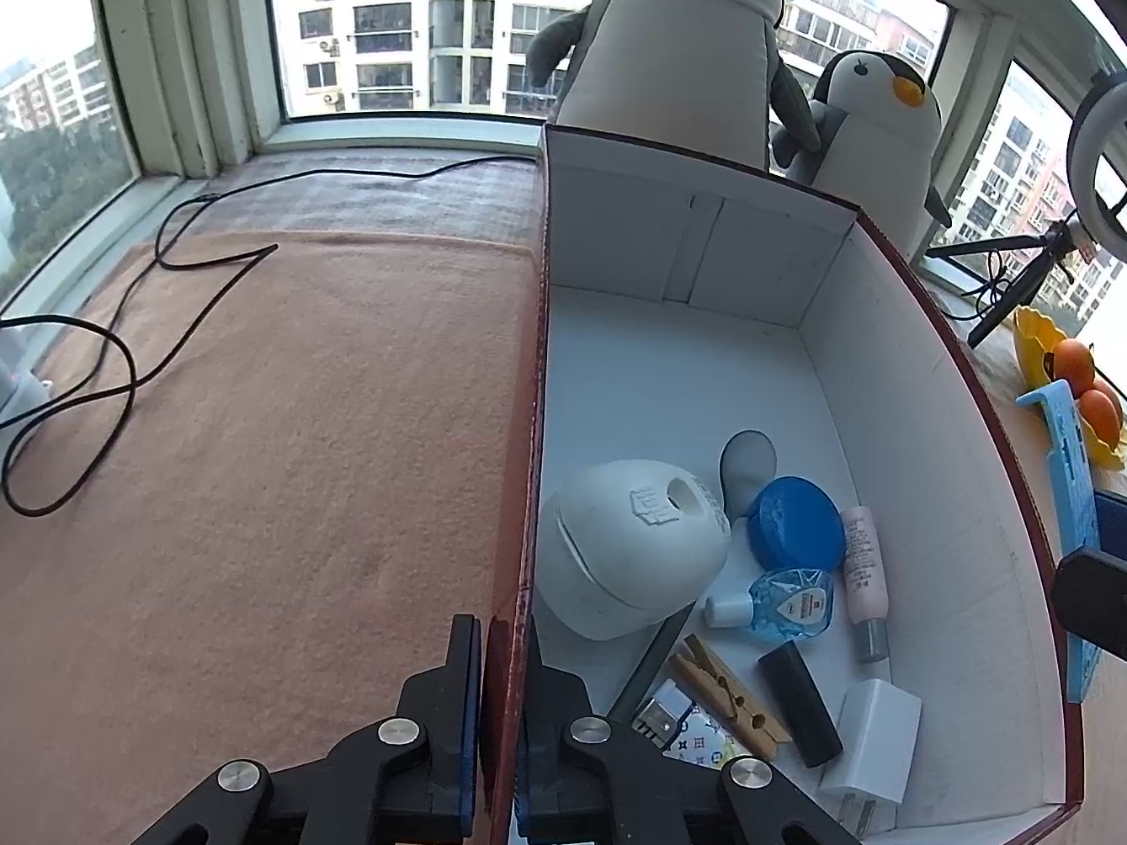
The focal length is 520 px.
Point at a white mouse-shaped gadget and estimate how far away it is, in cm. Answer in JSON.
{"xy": [629, 547], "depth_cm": 14.3}
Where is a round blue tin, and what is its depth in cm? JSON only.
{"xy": [795, 523], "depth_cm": 19.7}
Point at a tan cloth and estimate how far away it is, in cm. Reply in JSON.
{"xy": [251, 484], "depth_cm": 21.5}
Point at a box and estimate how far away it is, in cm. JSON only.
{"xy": [924, 408], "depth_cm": 17.2}
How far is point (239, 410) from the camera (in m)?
0.236
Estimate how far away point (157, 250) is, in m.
0.311
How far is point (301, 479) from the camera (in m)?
0.217
